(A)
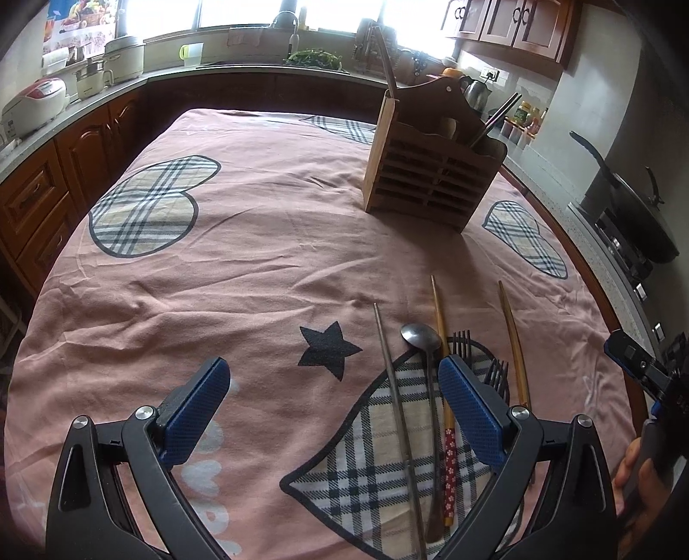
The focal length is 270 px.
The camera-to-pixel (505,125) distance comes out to 875 mm.
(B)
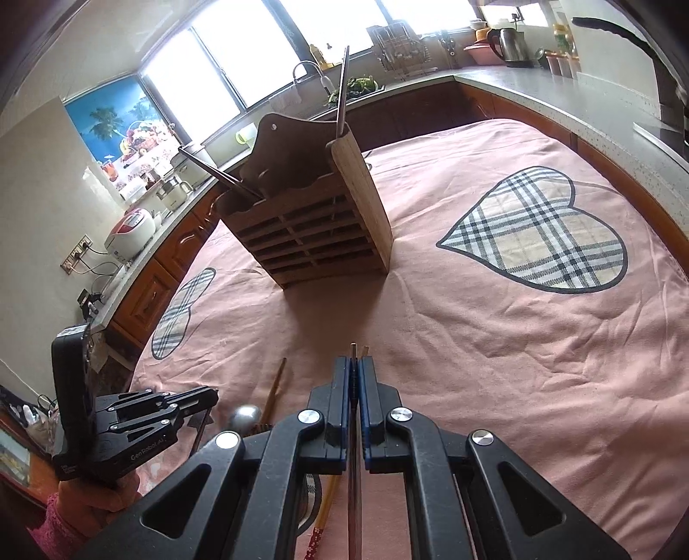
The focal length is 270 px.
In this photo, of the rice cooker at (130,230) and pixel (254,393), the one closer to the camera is pixel (254,393).
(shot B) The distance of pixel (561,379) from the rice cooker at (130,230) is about 1526 mm.
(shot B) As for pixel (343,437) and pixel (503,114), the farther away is pixel (503,114).
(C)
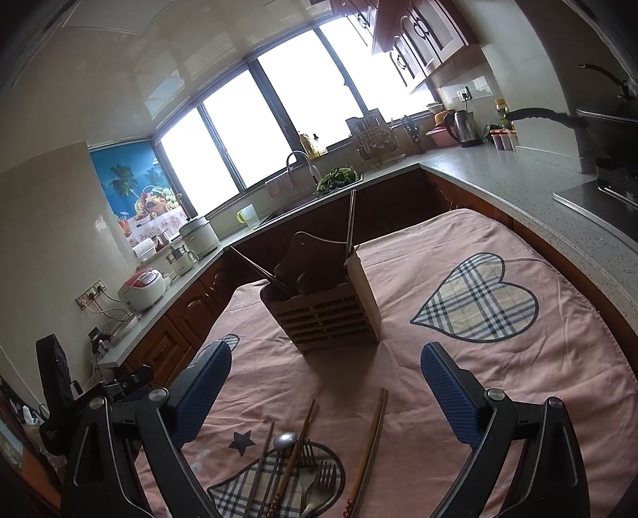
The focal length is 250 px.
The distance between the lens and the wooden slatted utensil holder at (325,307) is 344 mm.
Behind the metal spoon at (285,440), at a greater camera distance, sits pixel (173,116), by 1680 mm.
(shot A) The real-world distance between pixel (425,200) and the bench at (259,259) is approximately 205 mm.
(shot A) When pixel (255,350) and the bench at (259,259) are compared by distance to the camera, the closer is pixel (255,350).
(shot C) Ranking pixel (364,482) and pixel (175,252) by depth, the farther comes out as pixel (175,252).
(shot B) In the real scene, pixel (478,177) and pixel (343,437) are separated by 353 mm, point to point.
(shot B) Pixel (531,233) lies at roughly 207 mm from the camera.
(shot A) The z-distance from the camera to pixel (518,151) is 714 mm.
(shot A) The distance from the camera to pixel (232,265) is 213 mm.
